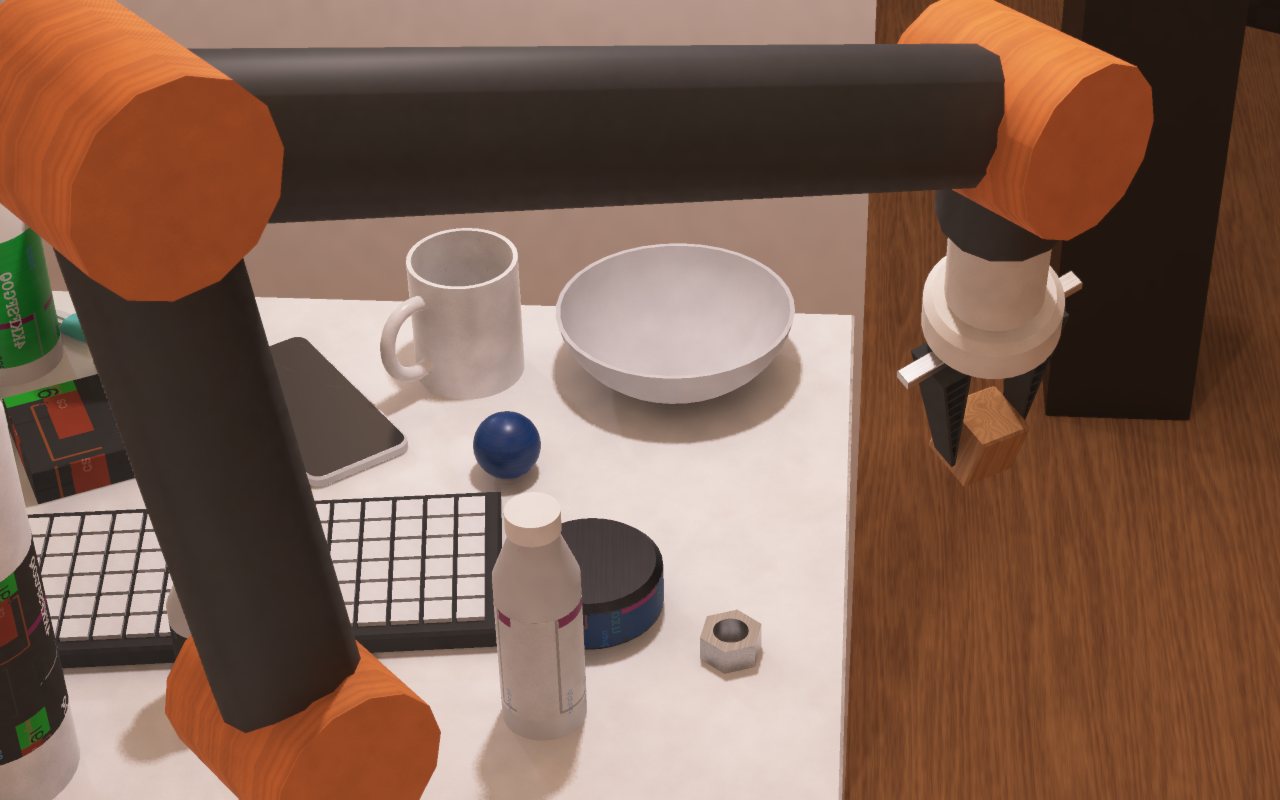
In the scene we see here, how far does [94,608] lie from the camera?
139.9 cm

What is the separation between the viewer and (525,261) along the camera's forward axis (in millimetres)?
2037

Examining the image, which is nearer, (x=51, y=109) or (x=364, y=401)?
(x=51, y=109)

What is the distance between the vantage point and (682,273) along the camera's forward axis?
5.378 ft

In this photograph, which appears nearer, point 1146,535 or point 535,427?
point 535,427

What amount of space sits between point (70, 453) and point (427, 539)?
0.798 ft

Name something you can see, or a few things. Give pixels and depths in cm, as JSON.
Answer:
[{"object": "ball", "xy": [506, 445], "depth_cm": 148.2}, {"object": "phone", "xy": [331, 415], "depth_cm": 155.5}]

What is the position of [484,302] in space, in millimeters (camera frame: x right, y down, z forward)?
(-100, -63, 1538)

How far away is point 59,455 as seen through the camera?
150.0 centimetres

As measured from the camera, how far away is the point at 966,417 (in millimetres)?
1325

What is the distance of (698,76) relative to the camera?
0.979 meters

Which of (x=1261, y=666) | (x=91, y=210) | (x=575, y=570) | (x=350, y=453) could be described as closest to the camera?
(x=91, y=210)

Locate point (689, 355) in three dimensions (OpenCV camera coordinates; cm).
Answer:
(3.3, -3.0, 160.7)

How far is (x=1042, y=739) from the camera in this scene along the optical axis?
245.9cm

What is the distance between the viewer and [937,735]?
2.467 metres

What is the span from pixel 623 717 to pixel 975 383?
5.539 ft

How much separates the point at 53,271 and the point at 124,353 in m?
1.234

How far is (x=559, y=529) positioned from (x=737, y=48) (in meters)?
0.340
